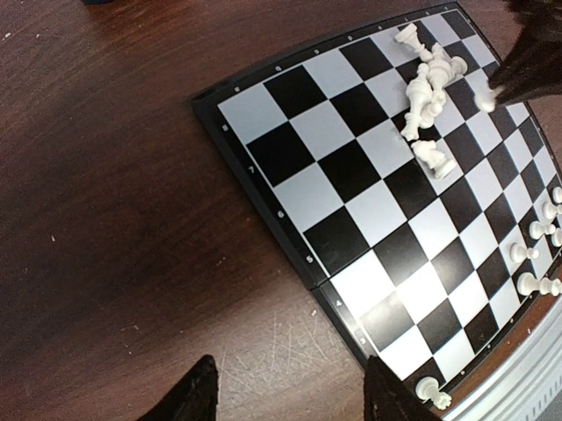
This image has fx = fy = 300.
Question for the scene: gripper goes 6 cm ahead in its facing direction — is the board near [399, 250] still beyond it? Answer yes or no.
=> yes
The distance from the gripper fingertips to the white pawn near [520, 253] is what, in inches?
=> Distance is 8.2 in.
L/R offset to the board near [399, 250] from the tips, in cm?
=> 6.9 cm right, roughly.
